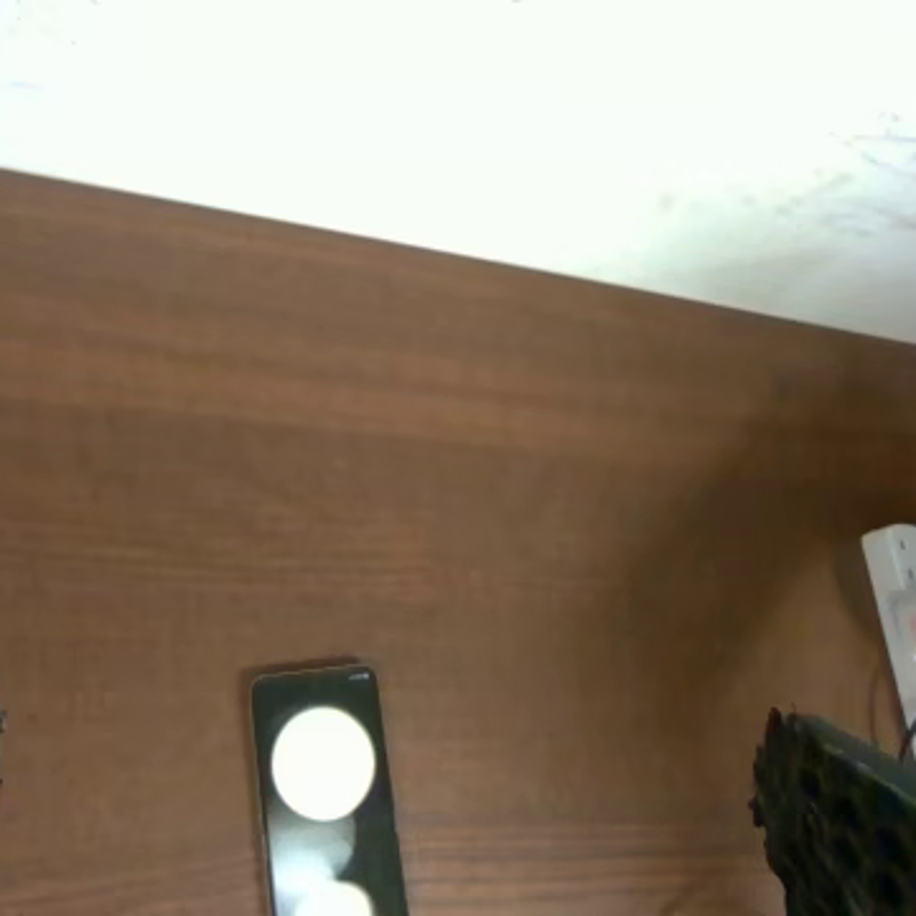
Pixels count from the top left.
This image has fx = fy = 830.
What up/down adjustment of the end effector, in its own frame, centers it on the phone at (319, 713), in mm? 246 down
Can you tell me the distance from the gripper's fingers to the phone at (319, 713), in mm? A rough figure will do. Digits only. 366
